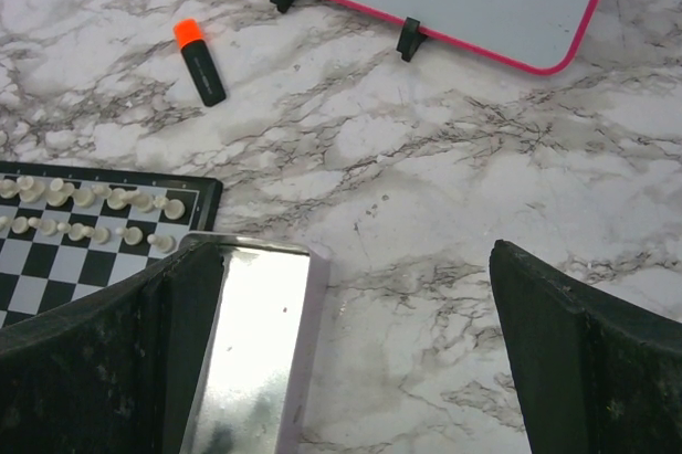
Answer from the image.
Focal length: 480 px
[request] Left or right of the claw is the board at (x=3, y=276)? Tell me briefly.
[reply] Left, no doubt.
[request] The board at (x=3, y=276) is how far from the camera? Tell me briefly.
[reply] 17.3 inches.
